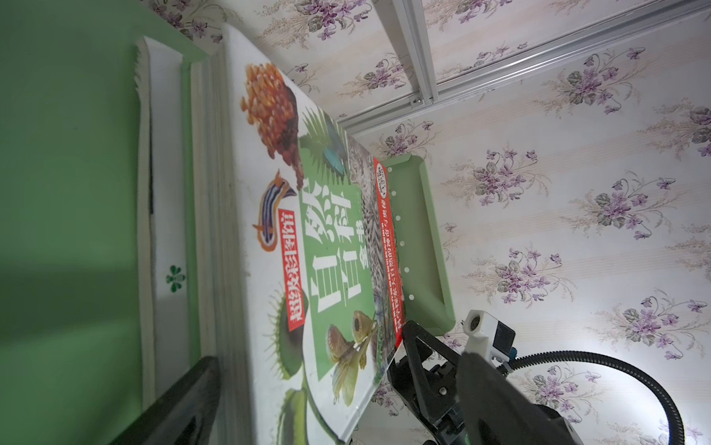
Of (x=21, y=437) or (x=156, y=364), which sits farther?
(x=156, y=364)

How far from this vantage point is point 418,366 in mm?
282

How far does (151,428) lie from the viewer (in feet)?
0.208

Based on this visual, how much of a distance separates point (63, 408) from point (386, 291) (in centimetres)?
21.6

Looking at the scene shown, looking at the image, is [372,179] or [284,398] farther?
[372,179]

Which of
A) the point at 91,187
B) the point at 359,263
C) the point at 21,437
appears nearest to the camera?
the point at 21,437

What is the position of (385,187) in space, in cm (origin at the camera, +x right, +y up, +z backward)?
(3.5, 3.9, -32.4)

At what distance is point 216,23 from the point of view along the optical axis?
339 mm

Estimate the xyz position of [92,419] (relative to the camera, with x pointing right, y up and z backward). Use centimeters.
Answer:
(-7.8, -5.4, -7.8)

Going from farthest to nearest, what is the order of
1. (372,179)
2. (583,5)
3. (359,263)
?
(583,5), (372,179), (359,263)

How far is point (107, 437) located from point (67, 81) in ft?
0.348

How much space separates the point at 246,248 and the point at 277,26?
393mm

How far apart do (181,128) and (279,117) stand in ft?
0.138

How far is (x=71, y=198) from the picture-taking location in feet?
0.265

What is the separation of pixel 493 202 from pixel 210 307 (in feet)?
2.131

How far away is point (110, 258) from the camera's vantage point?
0.088 m

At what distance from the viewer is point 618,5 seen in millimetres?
487

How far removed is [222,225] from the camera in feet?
0.325

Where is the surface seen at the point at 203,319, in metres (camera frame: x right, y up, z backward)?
(-0.057, -0.034, -0.100)

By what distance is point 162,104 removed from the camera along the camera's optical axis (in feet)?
0.348

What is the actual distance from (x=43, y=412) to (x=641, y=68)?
32.97 inches

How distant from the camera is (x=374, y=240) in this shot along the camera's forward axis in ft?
0.805

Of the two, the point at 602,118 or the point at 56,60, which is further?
the point at 602,118
